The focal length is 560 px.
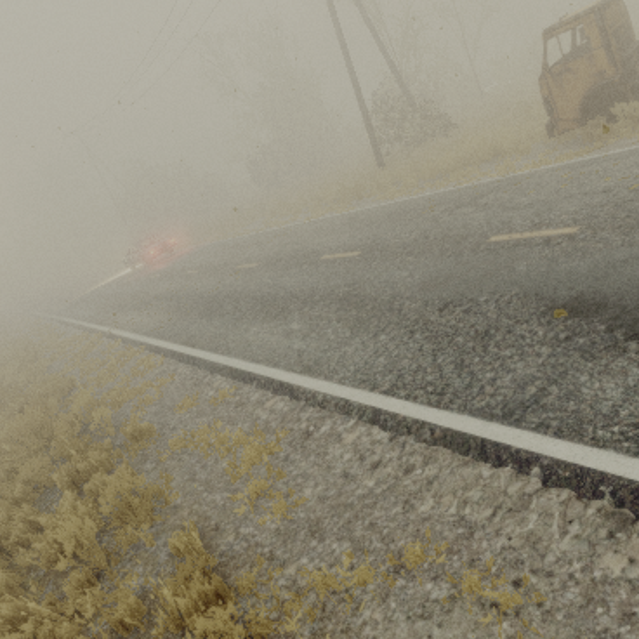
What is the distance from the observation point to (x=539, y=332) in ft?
17.9

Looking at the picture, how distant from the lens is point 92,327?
20.7 meters

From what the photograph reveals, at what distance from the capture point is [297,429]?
259 inches

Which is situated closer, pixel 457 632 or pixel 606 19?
pixel 457 632

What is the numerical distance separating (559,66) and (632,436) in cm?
1039

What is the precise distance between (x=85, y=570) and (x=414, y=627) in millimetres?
3594

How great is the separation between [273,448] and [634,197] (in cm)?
573

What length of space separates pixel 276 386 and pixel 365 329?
57.8 inches

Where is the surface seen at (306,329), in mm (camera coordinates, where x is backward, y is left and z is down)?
(-8968, 195, 144)

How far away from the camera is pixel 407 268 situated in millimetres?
9109

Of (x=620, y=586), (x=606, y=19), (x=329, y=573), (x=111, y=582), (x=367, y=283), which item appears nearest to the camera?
(x=620, y=586)

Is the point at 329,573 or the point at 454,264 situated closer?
the point at 329,573

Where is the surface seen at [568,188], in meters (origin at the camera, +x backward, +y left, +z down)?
(-8.94, -4.11, -2.16)

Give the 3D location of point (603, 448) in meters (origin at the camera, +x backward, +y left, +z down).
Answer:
(-3.84, -1.99, 0.90)

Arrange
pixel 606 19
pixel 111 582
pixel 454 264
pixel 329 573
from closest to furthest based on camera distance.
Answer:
pixel 329 573, pixel 111 582, pixel 454 264, pixel 606 19

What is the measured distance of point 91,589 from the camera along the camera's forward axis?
537cm

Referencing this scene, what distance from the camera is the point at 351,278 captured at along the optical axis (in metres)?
10.1

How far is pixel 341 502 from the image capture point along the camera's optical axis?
500 cm

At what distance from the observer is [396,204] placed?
48.5ft

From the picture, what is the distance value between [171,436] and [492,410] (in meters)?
5.10

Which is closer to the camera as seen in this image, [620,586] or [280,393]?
[620,586]

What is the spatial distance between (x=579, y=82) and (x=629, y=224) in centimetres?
659
